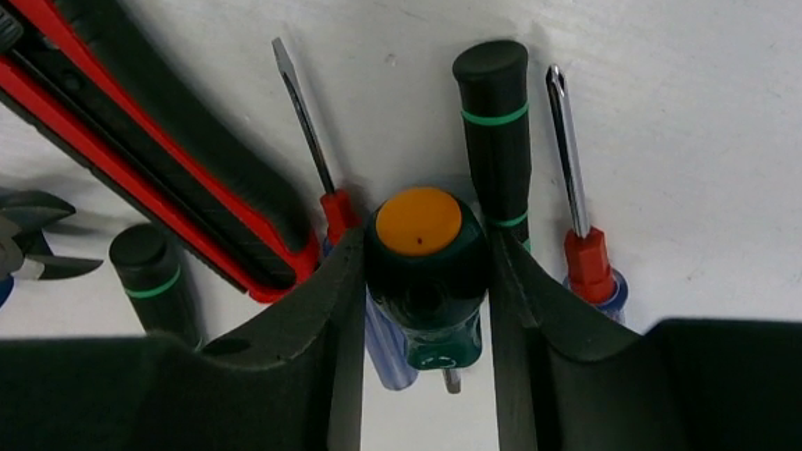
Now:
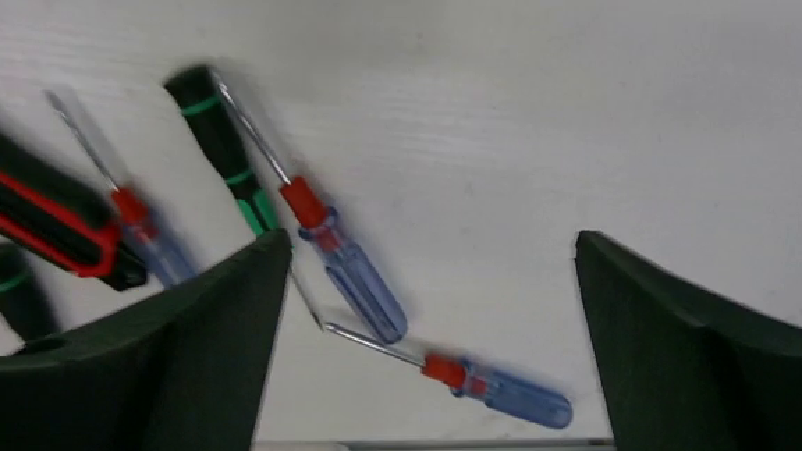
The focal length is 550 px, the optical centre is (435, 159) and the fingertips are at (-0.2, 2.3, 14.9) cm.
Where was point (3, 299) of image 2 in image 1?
[147, 304]
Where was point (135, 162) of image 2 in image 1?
[363, 158]
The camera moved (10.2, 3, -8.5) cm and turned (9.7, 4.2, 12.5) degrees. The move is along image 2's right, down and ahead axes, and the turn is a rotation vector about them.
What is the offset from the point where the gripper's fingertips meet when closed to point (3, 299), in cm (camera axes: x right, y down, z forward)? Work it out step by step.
In image 1: (147, 304)
Lens distortion: small
Without the rotation = (147, 304) rotated by (-9.7, -4.2, -12.5) degrees = (124, 490)
Parallax in y = 490 − 299 = 191 px
Pixels from centre = 490 − 159 = 331 px
Depth = (focal length × move down − pixels from centre × move ahead) / parallax = (550 × 3 − 331 × (-8.5)) / 191 = (1650 − (-2813.5)) / 191 = 4463.5 / 191 = 23.4 cm
Right of the camera ≈ -18.7 cm
Down from the camera ≈ 6.1 cm
From the fingertips = (right, down, depth) − fingertips = (-18.7, 6.1, 23.4) − (-0.2, 2.3, 14.9) = (-18.5, 3.8, 8.5) cm
Would closing now pinch that exact spot? no
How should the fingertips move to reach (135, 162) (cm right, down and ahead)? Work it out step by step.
In image 1: (363, 158)
Lens distortion: small
Without the rotation = (363, 158) rotated by (-9.7, -4.2, -12.5) degrees = (332, 273)
Parallax in x = 332 − 135 = 197 px
Pixels from centre = 332 − 435 = -103 px
Depth = (focal length × move right − pixels from centre × move ahead) / parallax = (550 × 10.2 − (-103) × (-8.5)) / 197 = (5610 − 875.5) / 197 = 4734.5 / 197 = 24.0 cm
Right of the camera = (x − centre x) × depth / focal length = (135 − 435) × 24.0 / 550 = -13.1 cm
Down from the camera = (y − centre y) × depth / focal length = (162 − 159) × 24.0 / 550 = 0.1 cm
From the fingertips = (right, down, depth) − fingertips = (-13.1, 0.1, 24.0) − (-0.2, 2.3, 14.9) = (-12.9, -2.2, 9.1) cm
Would closing now pinch that exact spot? no
